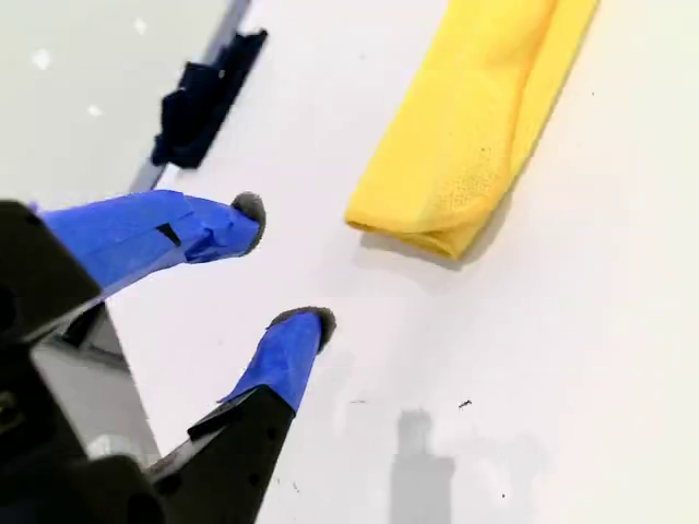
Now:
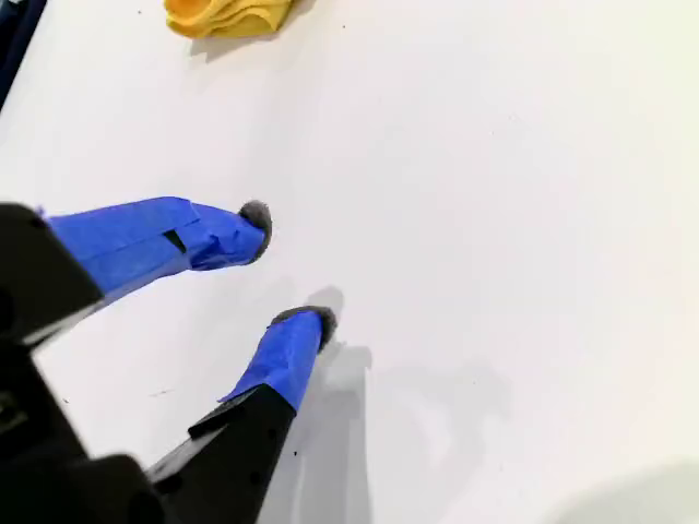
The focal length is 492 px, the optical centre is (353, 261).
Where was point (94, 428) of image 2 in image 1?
hidden
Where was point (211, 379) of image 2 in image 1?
[398, 409]
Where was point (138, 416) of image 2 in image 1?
[319, 425]
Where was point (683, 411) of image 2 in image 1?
out of view
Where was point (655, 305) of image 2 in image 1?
out of view
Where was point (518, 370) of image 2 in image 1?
out of view
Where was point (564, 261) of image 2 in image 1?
out of view
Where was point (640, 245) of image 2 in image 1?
out of view
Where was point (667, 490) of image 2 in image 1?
out of view
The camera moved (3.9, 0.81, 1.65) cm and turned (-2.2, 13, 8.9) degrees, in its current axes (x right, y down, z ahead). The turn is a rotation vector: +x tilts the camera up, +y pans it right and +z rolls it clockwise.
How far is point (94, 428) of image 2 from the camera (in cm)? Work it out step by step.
Same point in image 1: hidden, so can't triangulate
Depth ≈ 25.2 cm
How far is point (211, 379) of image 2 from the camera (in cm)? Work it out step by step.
Same point in image 1: (398, 409)
Lens distortion: small
Without the rotation = (398, 409) rotated by (2.2, -13, -8.9) degrees = (307, 389)
Shift in x = 307 − 211 = 96 px
Pixels from centre = 307 − 353 = -46 px
Depth = (focal length × move right − pixels from centre × move ahead) ÷ shift = (492 × 3.9 − (-46) × 1.65) ÷ 96 = (1918.8 − (-75.9)) ÷ 96 = 1994.7 ÷ 96 = 20.8 cm
